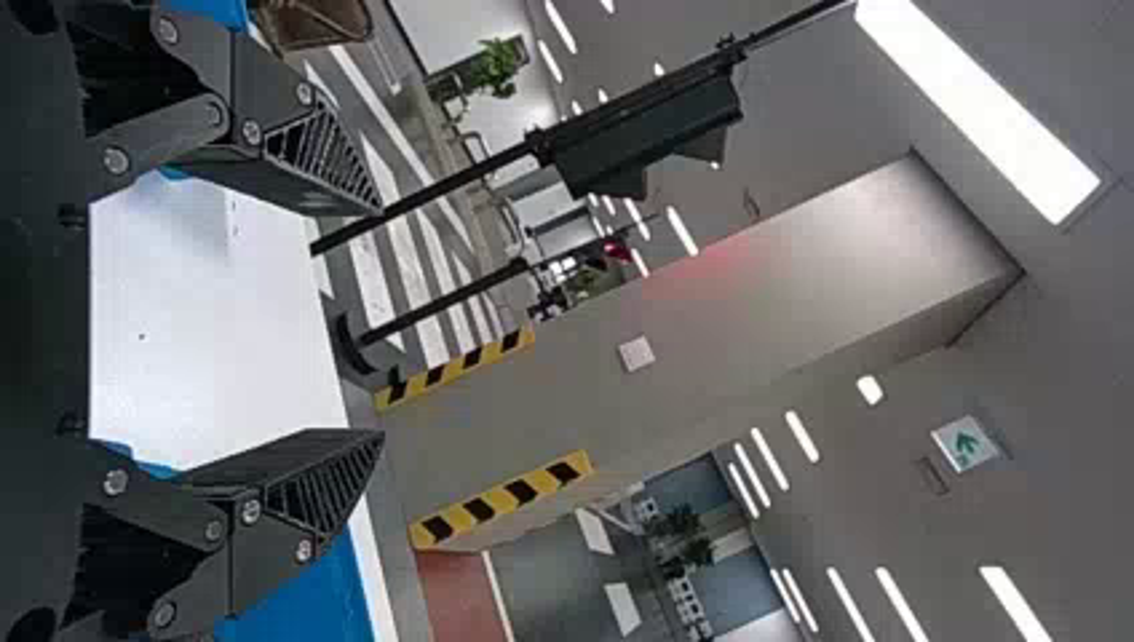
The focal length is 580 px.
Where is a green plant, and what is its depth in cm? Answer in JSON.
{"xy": [498, 60], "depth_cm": 744.9}
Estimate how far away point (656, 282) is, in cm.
261.4
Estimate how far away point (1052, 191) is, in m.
1.98
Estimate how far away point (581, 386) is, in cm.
248.1
